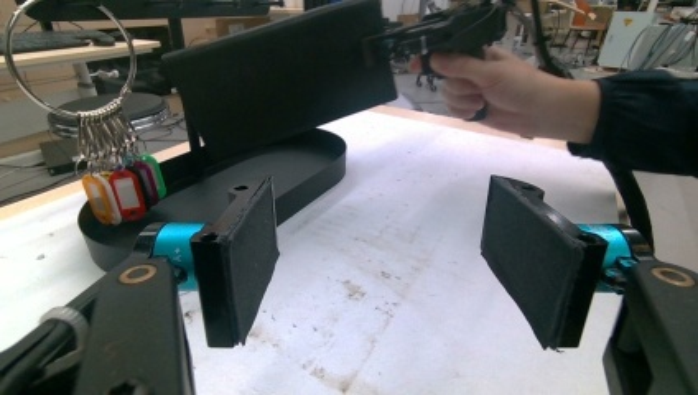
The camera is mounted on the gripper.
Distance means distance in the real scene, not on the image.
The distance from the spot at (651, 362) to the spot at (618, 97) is 38.8 cm.
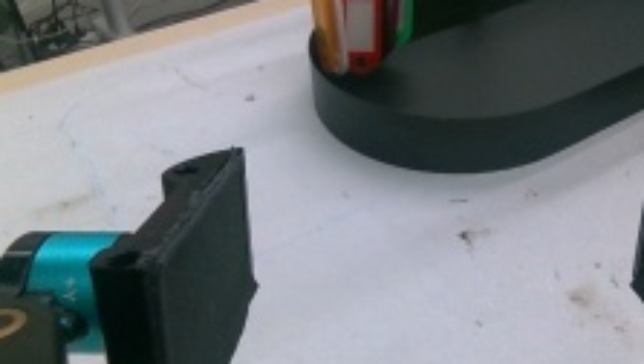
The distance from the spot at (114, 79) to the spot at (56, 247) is 31.9 cm.
